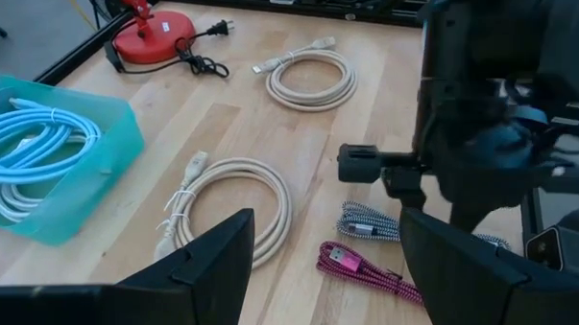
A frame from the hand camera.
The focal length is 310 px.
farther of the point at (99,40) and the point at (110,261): The point at (99,40).
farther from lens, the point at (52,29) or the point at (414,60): The point at (52,29).
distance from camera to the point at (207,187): 0.39 meters.
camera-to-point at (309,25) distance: 0.61 meters.
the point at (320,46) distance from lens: 0.54 meters.
